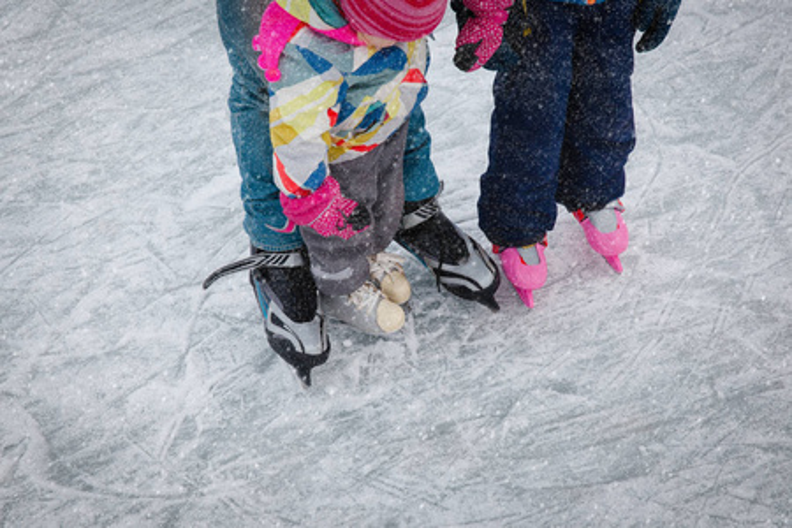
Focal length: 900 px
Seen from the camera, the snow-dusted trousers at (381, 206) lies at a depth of 160 cm.
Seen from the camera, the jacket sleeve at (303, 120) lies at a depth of 131 cm.
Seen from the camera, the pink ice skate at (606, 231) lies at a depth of 179 cm.
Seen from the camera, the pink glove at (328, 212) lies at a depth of 140 cm.
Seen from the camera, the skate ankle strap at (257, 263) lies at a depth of 165 cm.
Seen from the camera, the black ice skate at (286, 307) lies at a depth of 167 cm.
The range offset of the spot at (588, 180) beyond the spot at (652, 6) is 23 cm.
